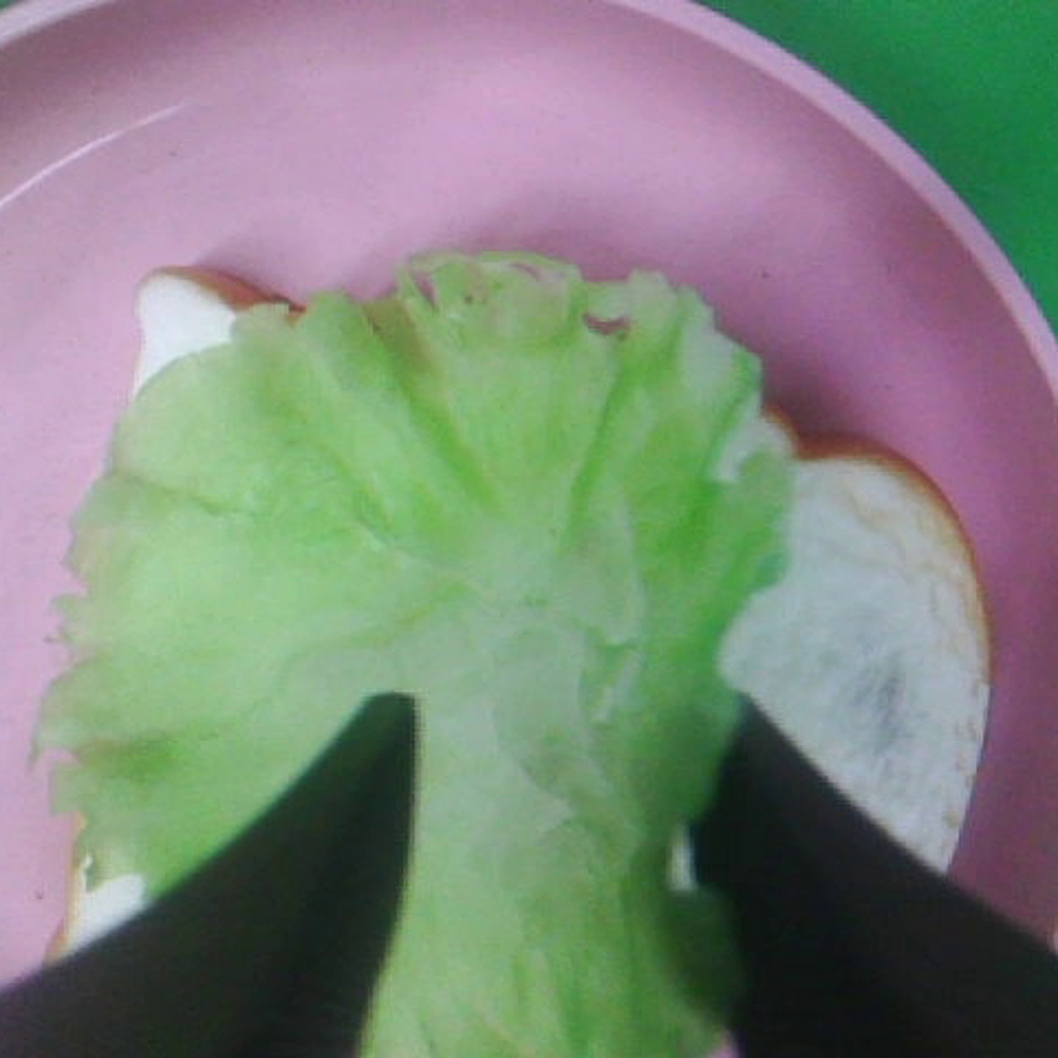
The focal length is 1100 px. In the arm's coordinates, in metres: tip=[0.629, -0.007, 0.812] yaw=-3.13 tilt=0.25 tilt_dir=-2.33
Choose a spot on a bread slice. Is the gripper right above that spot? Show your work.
Bread slice: at (865, 651)
Spot straight below the gripper: (555, 776)
Gap right in the image ≈ 0.051 m
Gap up in the image ≈ 0.001 m
Image right, in the arm's axes = (cos(yaw), sin(yaw)) = (cos(-3.13), sin(-3.13)) = (-1.000, -0.012)
Image up, in the arm's axes = (-sin(yaw), cos(yaw)) = (0.012, -1.000)
Move = gap right × image right + gap up × image up = 0.051 × (-1.000, -0.012) + 0.001 × (0.012, -1.000) = (-0.051, -0.002) m
New position = tip + move = (0.629, -0.007) + (-0.051, -0.002) = (0.578, -0.009) m
Length of the move = √((-0.051)² + (-0.002)²) = 0.051 m
Lined up (within 0.02 m)? 0.051 ≥ 0.02, so no
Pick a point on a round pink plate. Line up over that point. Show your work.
Round pink plate: at (296, 144)
Spot straight below the gripper: (555, 776)
Gap right in the image ≈ -0.027 m
Gap up in the image ≈ 0.071 m
Image right, in the arm's axes = (cos(yaw), sin(yaw)) = (cos(-3.13), sin(-3.13)) = (-1.000, -0.012)
Image up, in the arm's axes = (-sin(yaw), cos(yaw)) = (0.012, -1.000)
Move = gap right × image right + gap up × image up = -0.027 × (-1.000, -0.012) + 0.071 × (0.012, -1.000) = (0.028, -0.071) m
New position = tip + move = (0.629, -0.007) + (0.028, -0.071) = (0.657, -0.078) m
Length of the move = √(0.028² + (-0.071)²) = 0.076 m
Lined up already (within 0.02 m)? 0.076 ≥ 0.02, so no
